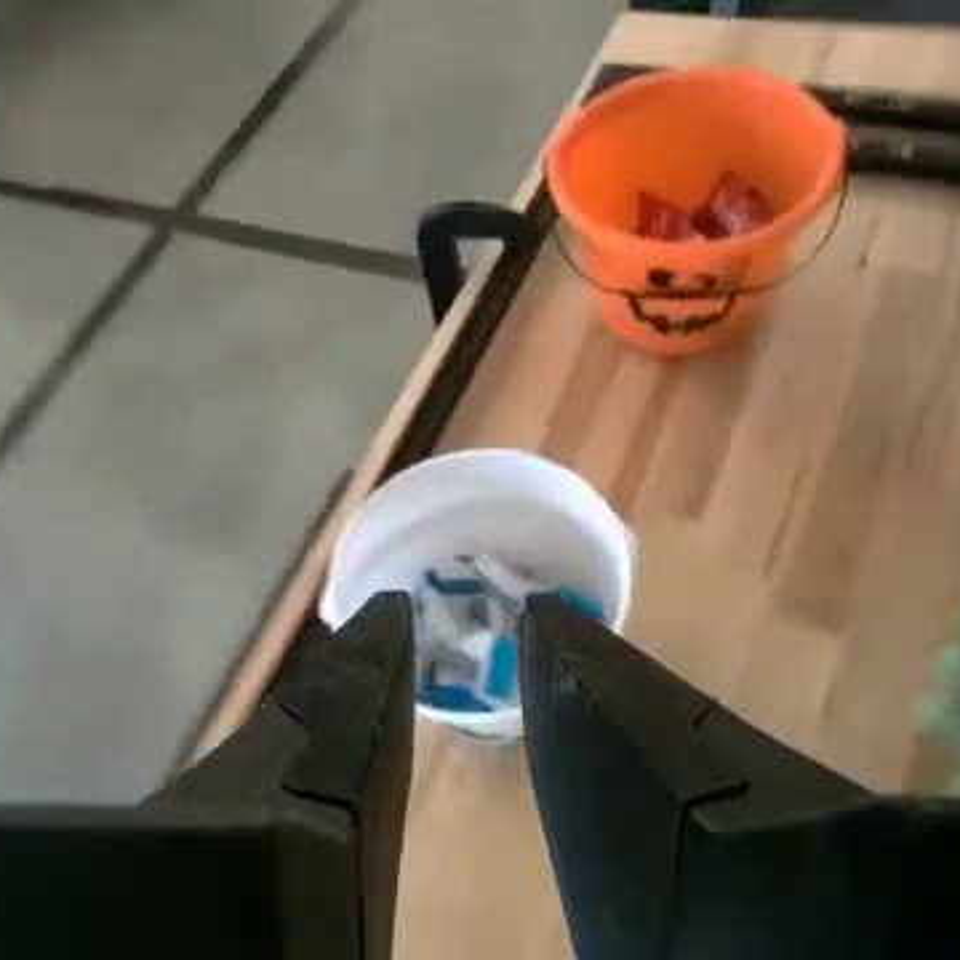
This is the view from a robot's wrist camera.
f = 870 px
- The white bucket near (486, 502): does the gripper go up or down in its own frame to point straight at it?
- down
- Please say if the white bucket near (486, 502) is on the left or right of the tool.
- right
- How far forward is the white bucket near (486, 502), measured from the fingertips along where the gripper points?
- 355 mm
